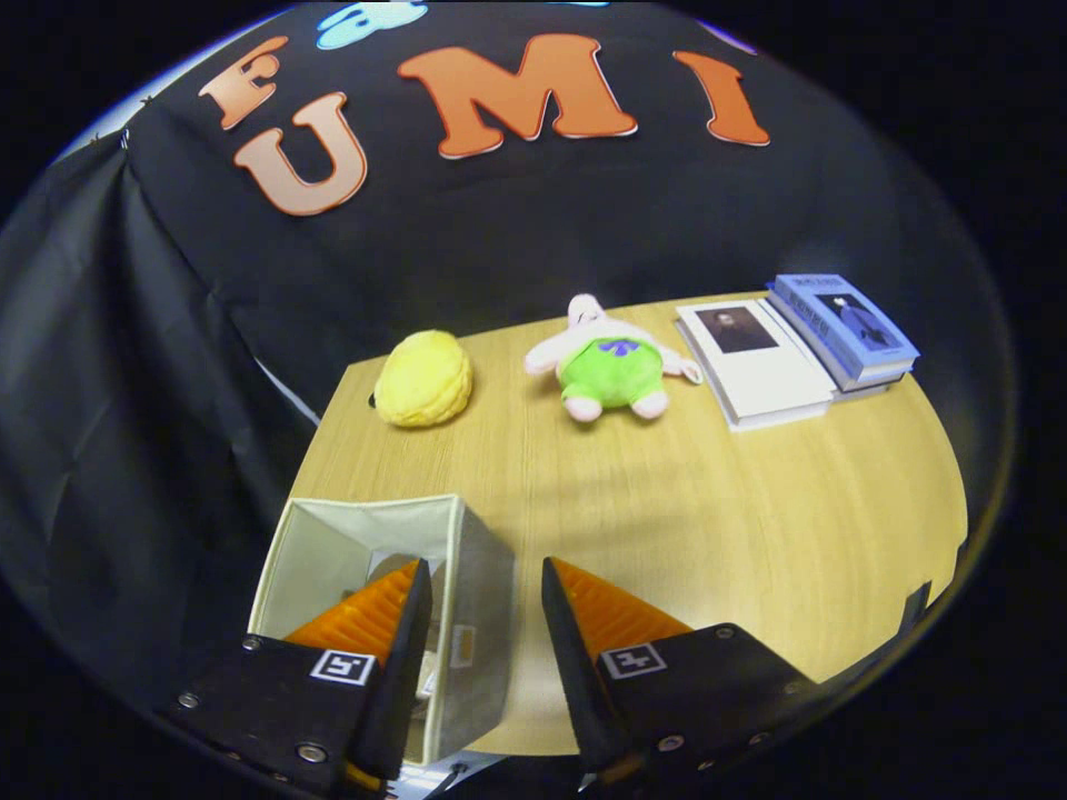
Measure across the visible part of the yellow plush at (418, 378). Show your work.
True span ≈ 14.0 cm
Edges: (378, 378), (471, 378)
Span in the image = 471 - 378 = 93 px
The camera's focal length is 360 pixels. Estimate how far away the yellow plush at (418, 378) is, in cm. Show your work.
Depth = focal length × true span / span in the image = 360 × 14.0 / 93 = 54.2 cm
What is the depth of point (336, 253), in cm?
66.3
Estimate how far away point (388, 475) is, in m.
0.538
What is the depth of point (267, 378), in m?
0.906
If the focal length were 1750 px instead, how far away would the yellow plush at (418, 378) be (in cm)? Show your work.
Depth = focal length × true span / span in the image = 1750 × 14.0 / 93 = 263.4 cm
